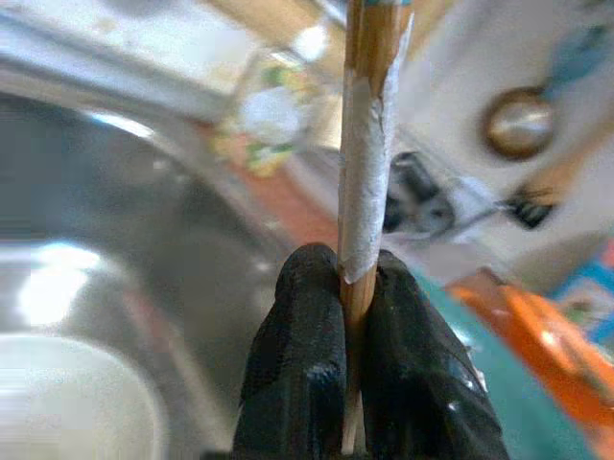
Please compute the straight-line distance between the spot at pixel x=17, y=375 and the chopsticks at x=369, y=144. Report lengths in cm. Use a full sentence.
A straight line from the spot at pixel x=17, y=375 to the chopsticks at x=369, y=144 would be 33.5 cm long.
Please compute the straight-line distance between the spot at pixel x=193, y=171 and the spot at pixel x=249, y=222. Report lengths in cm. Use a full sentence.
A straight line from the spot at pixel x=193, y=171 to the spot at pixel x=249, y=222 would be 7.1 cm long.
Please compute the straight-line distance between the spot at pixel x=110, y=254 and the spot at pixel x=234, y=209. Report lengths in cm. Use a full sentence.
A straight line from the spot at pixel x=110, y=254 to the spot at pixel x=234, y=209 would be 13.5 cm long.
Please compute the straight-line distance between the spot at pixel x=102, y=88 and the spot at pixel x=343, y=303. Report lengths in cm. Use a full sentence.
A straight line from the spot at pixel x=102, y=88 to the spot at pixel x=343, y=303 would be 35.8 cm long.
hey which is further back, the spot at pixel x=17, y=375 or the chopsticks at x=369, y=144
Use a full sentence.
Between the chopsticks at x=369, y=144 and the spot at pixel x=17, y=375, the one that lies farther from the camera is the spot at pixel x=17, y=375.
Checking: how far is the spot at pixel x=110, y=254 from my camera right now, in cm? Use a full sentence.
From where the picture was taken, the spot at pixel x=110, y=254 is about 36.9 cm away.
